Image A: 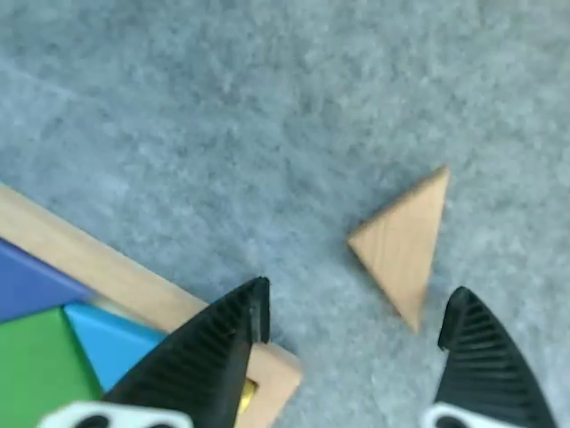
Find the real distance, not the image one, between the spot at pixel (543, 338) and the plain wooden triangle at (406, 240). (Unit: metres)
About 0.058 m
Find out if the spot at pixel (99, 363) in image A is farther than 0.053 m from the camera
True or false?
True
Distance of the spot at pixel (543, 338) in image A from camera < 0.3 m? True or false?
True
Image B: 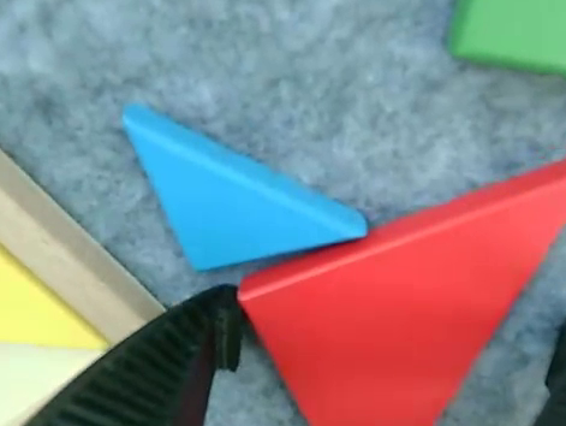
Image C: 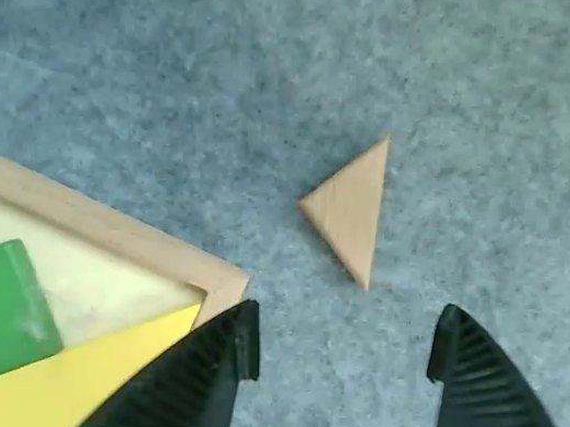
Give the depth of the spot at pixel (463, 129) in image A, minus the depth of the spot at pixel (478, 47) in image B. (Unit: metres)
0.027 m
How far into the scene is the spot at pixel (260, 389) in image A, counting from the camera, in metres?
About 0.117 m
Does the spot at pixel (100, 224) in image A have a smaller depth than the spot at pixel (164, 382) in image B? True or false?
False
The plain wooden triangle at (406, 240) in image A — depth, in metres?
About 0.113 m
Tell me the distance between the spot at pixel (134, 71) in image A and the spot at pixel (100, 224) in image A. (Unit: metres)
About 0.045 m
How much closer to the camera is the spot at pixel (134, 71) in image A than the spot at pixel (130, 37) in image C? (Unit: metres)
0.042 m
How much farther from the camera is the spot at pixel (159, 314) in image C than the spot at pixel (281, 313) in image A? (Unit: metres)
0.027 m
